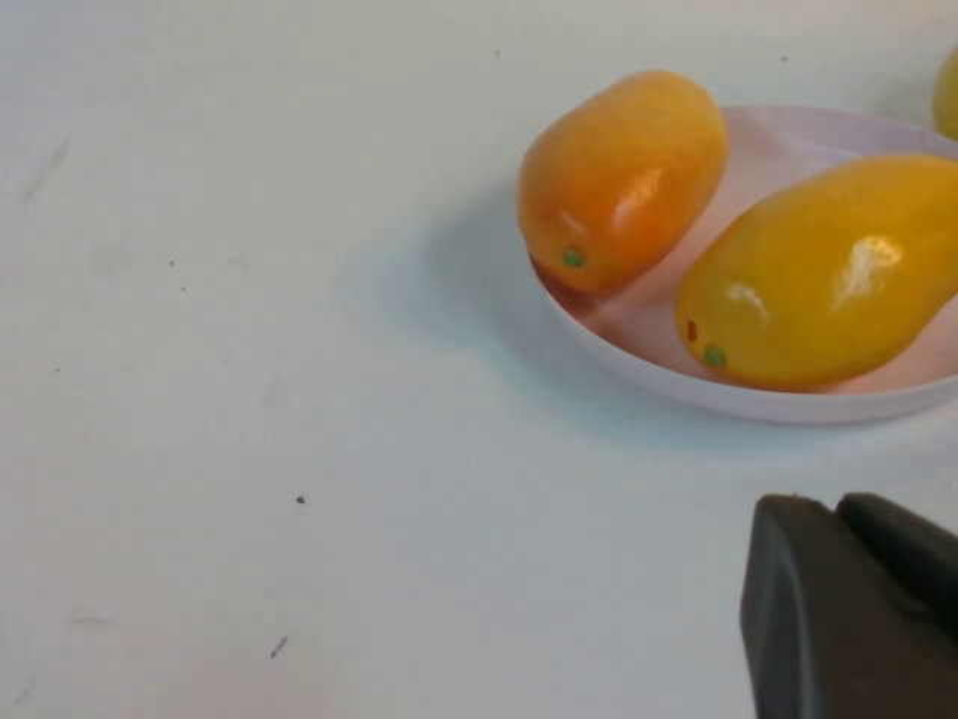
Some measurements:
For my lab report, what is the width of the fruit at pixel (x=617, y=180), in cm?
roughly 6.0 cm
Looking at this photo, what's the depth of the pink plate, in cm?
roughly 39.7 cm
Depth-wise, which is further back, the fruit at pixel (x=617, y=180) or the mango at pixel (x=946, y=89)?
the mango
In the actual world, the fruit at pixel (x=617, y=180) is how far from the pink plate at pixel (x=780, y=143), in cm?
roughly 13.5 cm
